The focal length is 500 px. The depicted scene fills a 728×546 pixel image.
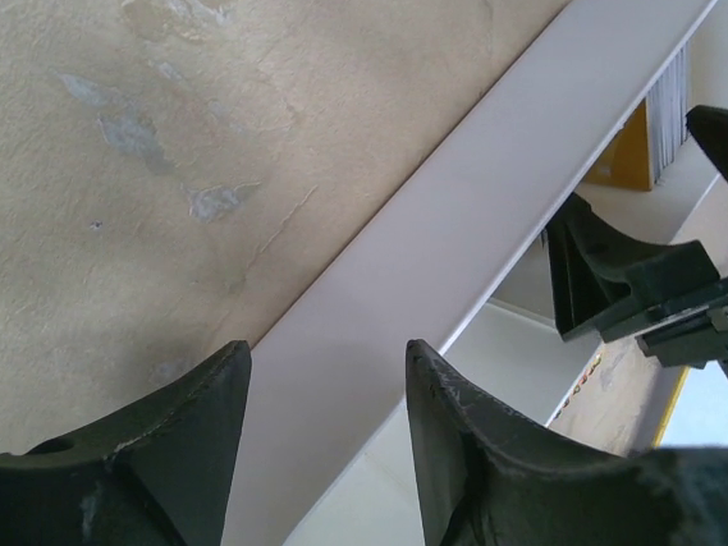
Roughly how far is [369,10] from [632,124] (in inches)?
6.01

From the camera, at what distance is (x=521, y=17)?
25.6 centimetres

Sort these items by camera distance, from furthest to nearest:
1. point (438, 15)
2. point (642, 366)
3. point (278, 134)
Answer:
point (642, 366) → point (438, 15) → point (278, 134)

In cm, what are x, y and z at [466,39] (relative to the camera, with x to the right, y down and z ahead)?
(4.9, -11.2, 23.7)

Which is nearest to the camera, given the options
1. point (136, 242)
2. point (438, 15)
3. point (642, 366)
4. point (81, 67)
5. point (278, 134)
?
point (81, 67)

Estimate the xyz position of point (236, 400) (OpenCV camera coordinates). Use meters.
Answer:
(-0.032, 0.032, 0.125)

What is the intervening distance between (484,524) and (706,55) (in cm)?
30.1

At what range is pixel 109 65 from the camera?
0.149m

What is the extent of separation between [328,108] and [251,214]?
0.053m

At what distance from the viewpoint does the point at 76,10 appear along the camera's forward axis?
5.49 inches

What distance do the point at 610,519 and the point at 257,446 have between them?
0.147 meters

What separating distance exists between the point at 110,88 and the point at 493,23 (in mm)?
183

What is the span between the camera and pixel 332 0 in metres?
0.188

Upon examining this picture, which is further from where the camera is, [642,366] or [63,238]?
[642,366]

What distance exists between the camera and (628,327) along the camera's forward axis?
155 millimetres

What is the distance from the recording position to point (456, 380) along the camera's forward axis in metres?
0.111

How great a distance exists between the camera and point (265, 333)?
21.5 centimetres

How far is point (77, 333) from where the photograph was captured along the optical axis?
167 mm

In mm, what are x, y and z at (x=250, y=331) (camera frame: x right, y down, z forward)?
(-48, 25, 210)

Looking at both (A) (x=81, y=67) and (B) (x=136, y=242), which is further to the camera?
(B) (x=136, y=242)

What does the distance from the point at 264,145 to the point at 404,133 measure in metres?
0.072

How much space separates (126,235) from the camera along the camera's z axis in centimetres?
16.7

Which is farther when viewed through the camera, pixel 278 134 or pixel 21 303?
pixel 278 134
